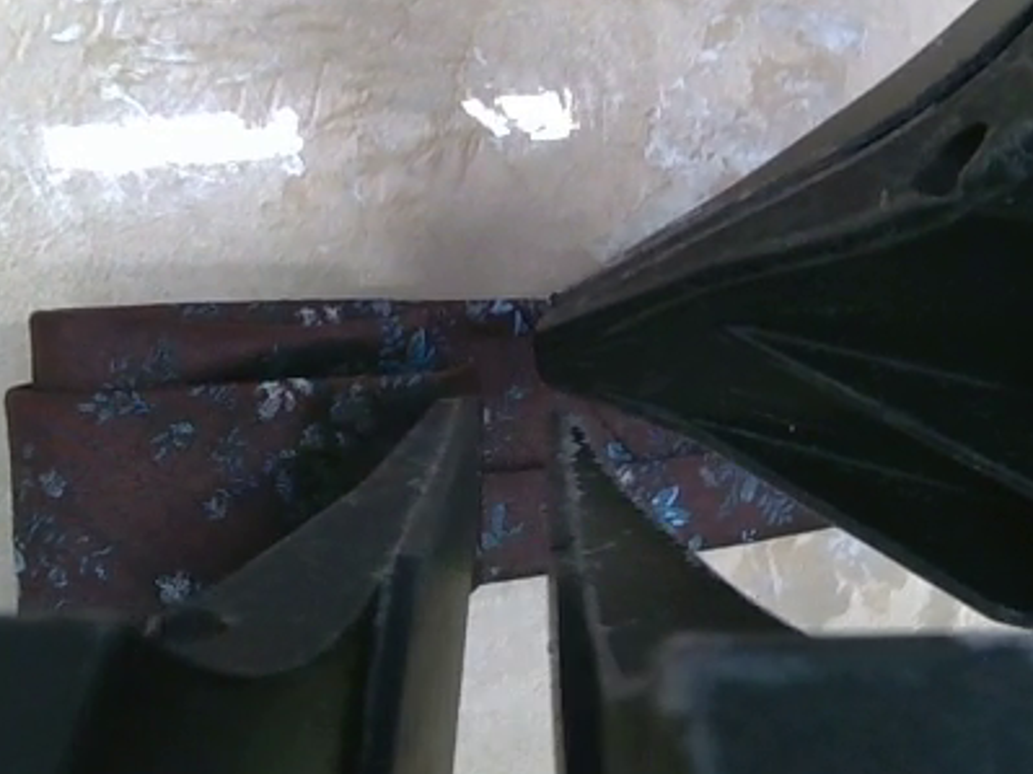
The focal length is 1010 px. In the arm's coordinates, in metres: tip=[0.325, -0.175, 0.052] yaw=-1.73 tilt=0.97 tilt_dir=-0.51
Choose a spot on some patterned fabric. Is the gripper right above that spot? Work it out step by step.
Patterned fabric: at (177, 433)
Where the gripper would land: (410, 403)
Error right in the image ≈ -0.046 m
Error up in the image ≈ 0.002 m
Image right, in the arm's axes = (cos(yaw), sin(yaw)) = (cos(-1.73), sin(-1.73)) = (-0.159, -0.987)
Image up, in the arm's axes = (-sin(yaw), cos(yaw)) = (0.987, -0.159)
Move = error right × image right + error up × image up = -0.046 × (-0.159, -0.987) + 0.002 × (0.987, -0.159) = (0.009, 0.045) m
Goal = tip + move = (0.325, -0.175) + (0.009, 0.045) = (0.334, -0.130) m
Distance to move = √(0.009² + 0.045²) = 0.046 m
Lined up (within 0.02 m)? 0.046 ≥ 0.02, so no
